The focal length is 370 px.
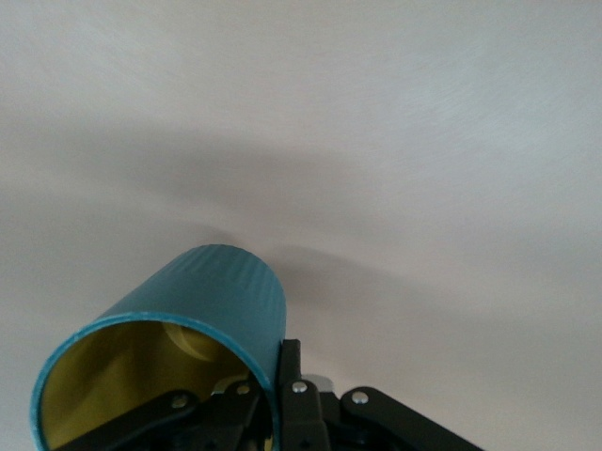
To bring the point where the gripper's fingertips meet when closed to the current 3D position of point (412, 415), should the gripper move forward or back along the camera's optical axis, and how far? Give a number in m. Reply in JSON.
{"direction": "back", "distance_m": 0.063}

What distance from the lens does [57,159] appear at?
0.839 ft

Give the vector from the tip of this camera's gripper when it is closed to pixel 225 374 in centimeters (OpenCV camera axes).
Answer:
(-3.4, 2.5, 4.3)

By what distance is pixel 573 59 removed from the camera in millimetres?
216

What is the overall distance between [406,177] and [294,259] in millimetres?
95

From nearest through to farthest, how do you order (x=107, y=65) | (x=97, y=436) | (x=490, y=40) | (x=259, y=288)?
(x=97, y=436) → (x=259, y=288) → (x=490, y=40) → (x=107, y=65)

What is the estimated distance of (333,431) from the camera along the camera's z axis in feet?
0.351

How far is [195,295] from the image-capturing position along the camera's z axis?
5.08 inches

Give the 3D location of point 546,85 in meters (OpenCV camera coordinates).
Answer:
(0.148, -0.087, 0.220)

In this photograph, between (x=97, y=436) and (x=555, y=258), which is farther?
(x=555, y=258)

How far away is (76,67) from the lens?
0.240m

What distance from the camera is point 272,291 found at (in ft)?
0.599

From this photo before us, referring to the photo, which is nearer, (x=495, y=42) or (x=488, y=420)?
(x=495, y=42)

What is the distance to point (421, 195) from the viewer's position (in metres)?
0.242

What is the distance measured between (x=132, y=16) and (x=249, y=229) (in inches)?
6.15

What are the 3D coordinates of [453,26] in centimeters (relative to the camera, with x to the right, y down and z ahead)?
(9.0, -12.1, 21.7)

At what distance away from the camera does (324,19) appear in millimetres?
222

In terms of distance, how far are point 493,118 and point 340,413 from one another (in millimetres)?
202

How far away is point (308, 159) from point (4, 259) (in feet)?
0.811

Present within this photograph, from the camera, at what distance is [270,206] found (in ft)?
0.826

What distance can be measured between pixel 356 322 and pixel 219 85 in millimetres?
190

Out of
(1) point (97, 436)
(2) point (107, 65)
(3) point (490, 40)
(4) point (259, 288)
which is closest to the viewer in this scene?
(1) point (97, 436)

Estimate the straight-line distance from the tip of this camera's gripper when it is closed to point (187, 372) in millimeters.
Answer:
65

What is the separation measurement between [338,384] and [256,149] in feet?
0.613

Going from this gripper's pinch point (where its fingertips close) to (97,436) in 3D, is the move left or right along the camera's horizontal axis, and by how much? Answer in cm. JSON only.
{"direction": "left", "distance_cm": 4.4}

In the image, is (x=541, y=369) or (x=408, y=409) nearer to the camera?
(x=408, y=409)

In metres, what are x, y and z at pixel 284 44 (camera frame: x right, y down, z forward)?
(-0.012, -0.114, 0.227)
